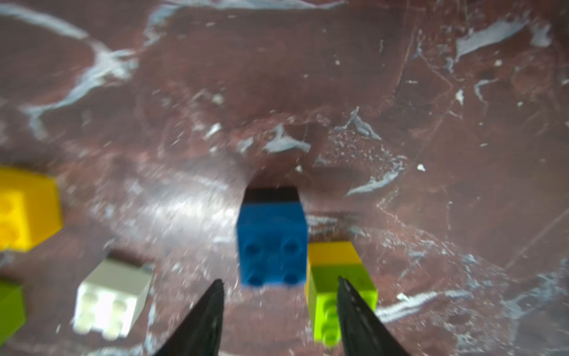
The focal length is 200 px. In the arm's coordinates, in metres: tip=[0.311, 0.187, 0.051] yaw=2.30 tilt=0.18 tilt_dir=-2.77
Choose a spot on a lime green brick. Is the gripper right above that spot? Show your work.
Lime green brick: pixel (323, 283)
Spot straight below the gripper: (281, 288)
Offset right in the image ≈ 0.024 m
Offset up in the image ≈ -0.008 m, ignoring height (the point only appears above the landing spot because of the viewpoint)
Image right, in the arm's axes = (cos(yaw), sin(yaw)) = (cos(2.30), sin(2.30)) = (-0.666, 0.746)
Image up, in the arm's axes = (-sin(yaw), cos(yaw)) = (-0.746, -0.666)
Move = offset right × image right + offset up × image up = 0.024 × (-0.666, 0.746) + (-0.008) × (-0.746, -0.666) = (-0.010, 0.023) m
New position = tip + move = (0.311, 0.187) + (-0.010, 0.023) = (0.301, 0.210) m
Length of the move = √((-0.010)² + 0.023²) = 0.025 m
Lined up (within 0.02 m)? 0.025 ≥ 0.02, so no
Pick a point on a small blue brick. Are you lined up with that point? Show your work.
Small blue brick: pixel (271, 224)
Spot straight below the gripper: (281, 288)
Offset right in the image ≈ -0.004 m
Offset up in the image ≈ 0.030 m
Image right, in the arm's axes = (cos(yaw), sin(yaw)) = (cos(2.30), sin(2.30)) = (-0.666, 0.746)
Image up, in the arm's axes = (-sin(yaw), cos(yaw)) = (-0.746, -0.666)
Move = offset right × image right + offset up × image up = -0.004 × (-0.666, 0.746) + 0.030 × (-0.746, -0.666) = (-0.020, -0.023) m
New position = tip + move = (0.311, 0.187) + (-0.020, -0.023) = (0.291, 0.164) m
Length of the move = √((-0.020)² + (-0.023)²) = 0.030 m
Lined up (within 0.02 m)? 0.030 ≥ 0.02, so no
